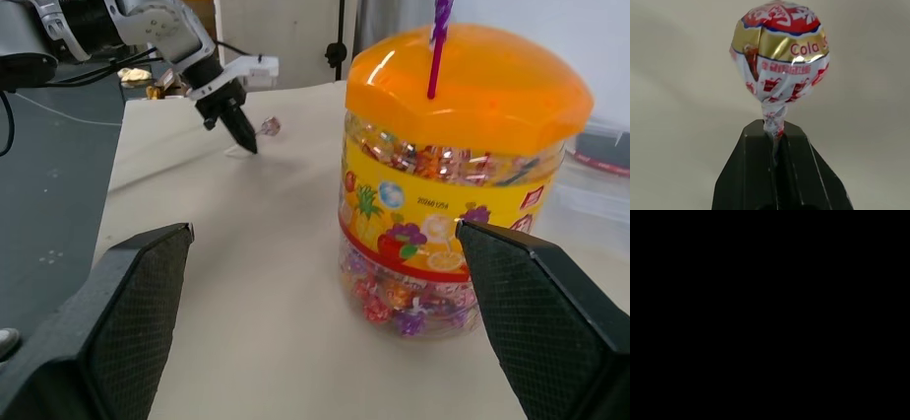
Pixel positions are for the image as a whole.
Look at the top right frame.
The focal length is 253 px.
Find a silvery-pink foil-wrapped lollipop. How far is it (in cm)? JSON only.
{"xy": [781, 58], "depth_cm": 6.6}
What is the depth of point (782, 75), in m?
0.07
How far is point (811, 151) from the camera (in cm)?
7.2
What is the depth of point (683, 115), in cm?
11.2
